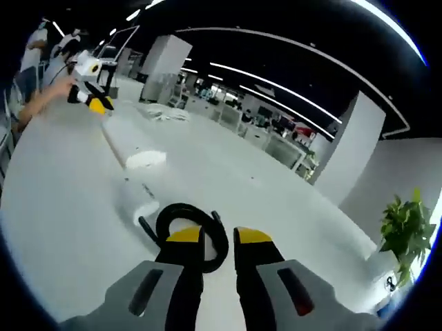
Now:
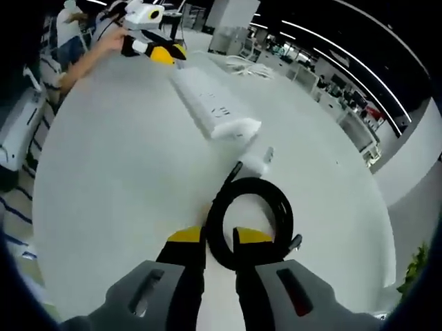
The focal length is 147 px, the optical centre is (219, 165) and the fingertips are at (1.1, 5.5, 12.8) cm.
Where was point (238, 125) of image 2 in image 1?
[145, 156]
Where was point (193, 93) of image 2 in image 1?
[115, 136]
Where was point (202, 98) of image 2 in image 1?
[120, 140]
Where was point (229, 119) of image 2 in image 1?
[137, 152]
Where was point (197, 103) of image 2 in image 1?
[117, 143]
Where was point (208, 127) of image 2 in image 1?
[123, 159]
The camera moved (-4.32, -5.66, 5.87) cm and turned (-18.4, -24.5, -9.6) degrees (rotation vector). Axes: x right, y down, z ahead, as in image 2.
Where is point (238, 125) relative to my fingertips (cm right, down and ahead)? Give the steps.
Same point in image 1: (145, 156)
Lens distortion: small
With the camera's turn undone = (145, 156) rotated by (18.4, 24.5, 9.6) degrees = (217, 102)
Shift in y = 102 − 125 = -23 px
Pixels from centre = 102 − 165 = -63 px
Depth = (focal length × move down − pixels from centre × move ahead) ÷ shift = (147 × (-5.66) − (-63) × 5.87) ÷ (-23) = (-832.02 − (-369.81)) ÷ (-23) = -462.21 ÷ (-23) = 20.1 cm
Right of the camera ≈ 2.6 cm
Down from the camera ≈ -5.7 cm
Offset = (right, down, depth) − fingertips = (2.6, -5.7, 20.1) − (1.1, 5.5, 12.8) = (1.5, -11.2, 7.3) cm
Is that point where the fingertips would close? no
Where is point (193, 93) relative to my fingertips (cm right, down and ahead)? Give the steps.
Same point in image 1: (115, 136)
Lens distortion: too large to triangulate
Depth by eye ≈ 23.0 cm
Right of the camera ≈ -4.5 cm
Down from the camera ≈ -12.5 cm
Offset = (right, down, depth) − fingertips = (-4.5, -12.5, 23.0) − (1.1, 5.5, 12.8) = (-5.6, -18.0, 10.2) cm
Is that point where the fingertips would close? no
